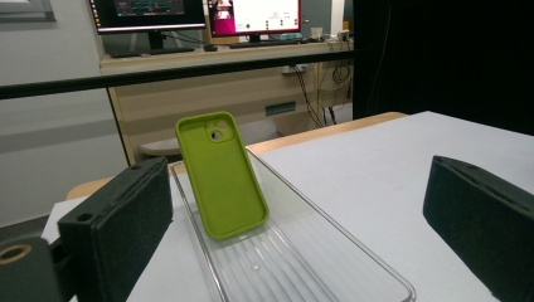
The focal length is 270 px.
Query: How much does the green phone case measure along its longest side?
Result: 15.4 cm
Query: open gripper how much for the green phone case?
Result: 7.4 cm
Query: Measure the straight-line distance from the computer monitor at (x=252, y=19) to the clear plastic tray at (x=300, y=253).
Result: 177.2 cm
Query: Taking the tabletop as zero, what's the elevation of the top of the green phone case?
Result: 11.2 cm
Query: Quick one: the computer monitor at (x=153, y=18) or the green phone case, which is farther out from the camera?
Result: The computer monitor
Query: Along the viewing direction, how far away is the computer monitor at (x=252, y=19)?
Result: 176.5 cm
